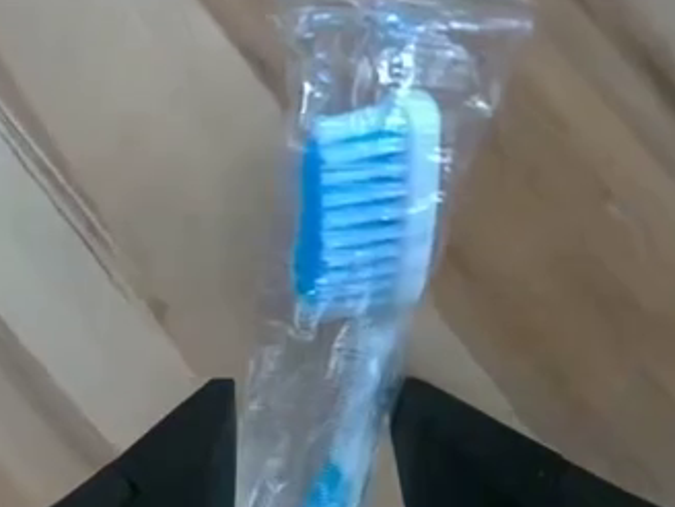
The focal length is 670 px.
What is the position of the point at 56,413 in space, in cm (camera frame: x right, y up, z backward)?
(-6.2, -3.5, -14.0)

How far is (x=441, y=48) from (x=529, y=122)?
14 mm

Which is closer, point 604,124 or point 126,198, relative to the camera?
point 604,124

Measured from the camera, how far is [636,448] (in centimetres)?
9.7

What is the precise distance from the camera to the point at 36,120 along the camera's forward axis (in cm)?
10.7

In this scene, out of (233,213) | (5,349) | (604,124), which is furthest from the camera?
(5,349)

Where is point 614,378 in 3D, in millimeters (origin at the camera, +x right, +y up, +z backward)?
(37, -17, -94)

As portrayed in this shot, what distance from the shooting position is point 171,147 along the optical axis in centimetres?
10.1

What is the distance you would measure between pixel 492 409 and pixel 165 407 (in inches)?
2.45

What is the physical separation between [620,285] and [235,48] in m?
0.059

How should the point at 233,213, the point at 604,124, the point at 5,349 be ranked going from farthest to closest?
the point at 5,349, the point at 233,213, the point at 604,124

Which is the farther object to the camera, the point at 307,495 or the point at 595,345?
the point at 307,495

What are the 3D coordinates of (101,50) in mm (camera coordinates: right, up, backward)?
(-36, 31, -98)

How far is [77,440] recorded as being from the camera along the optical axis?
0.141 meters

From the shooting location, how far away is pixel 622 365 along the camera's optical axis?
9.3 cm

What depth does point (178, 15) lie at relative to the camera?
0.301 ft

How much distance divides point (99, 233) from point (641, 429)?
90mm

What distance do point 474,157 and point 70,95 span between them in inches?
2.48

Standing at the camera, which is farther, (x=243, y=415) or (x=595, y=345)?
(x=243, y=415)

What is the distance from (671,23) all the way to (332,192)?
0.042m

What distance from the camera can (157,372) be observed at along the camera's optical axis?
123 mm

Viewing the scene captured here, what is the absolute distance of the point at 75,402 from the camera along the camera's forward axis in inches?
5.34

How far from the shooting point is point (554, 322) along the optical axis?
9.3 cm
